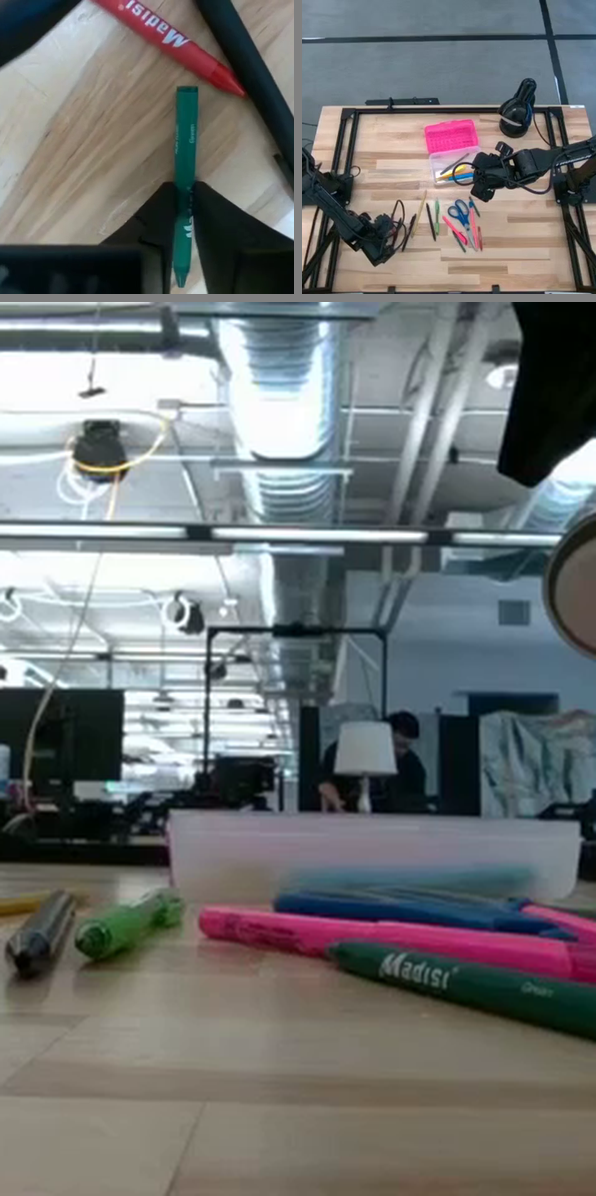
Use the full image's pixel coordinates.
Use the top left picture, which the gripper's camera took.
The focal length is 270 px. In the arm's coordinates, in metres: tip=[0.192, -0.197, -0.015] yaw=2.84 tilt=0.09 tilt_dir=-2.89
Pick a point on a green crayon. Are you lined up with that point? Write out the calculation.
Green crayon: pixel (183, 155)
Where the gripper would land: (185, 195)
Offset right in the image ≈ -0.003 m
Offset up in the image ≈ 0.020 m
Image right, in the arm's axes = (cos(yaw), sin(yaw)) = (cos(2.84), sin(2.84)) = (-0.955, 0.297)
Image up, in the arm's axes = (-sin(yaw), cos(yaw)) = (-0.297, -0.955)
Move = offset right × image right + offset up × image up = -0.003 × (-0.955, 0.297) + 0.020 × (-0.297, -0.955) = (-0.003, -0.020) m
Target = tip + move = (0.192, -0.197) + (-0.003, -0.020) = (0.189, -0.217) m
Distance to move = √((-0.003)² + (-0.020)²) = 0.02022 m
Lined up (within 0.02 m)? 0.02022 ≥ 0.02, so no
